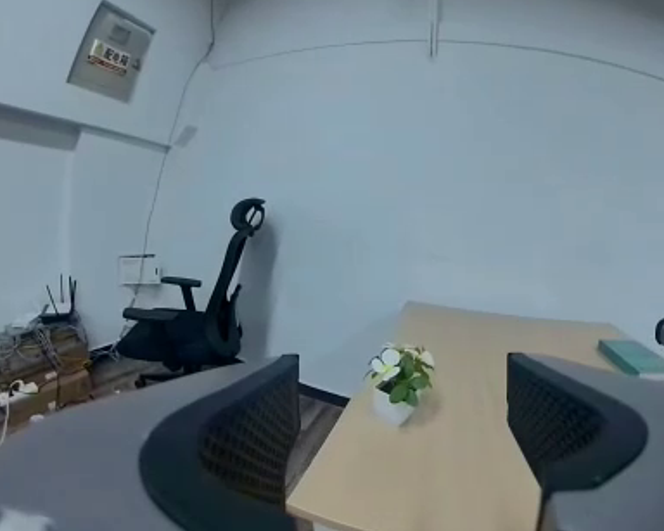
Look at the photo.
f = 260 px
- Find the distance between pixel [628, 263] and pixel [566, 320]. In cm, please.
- about 42.8cm
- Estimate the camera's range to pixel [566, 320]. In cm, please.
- about 85.1cm
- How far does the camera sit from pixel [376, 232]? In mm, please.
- about 1235mm
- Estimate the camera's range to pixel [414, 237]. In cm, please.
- about 115.6cm
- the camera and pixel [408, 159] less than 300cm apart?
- yep
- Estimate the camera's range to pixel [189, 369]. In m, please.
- about 1.370m
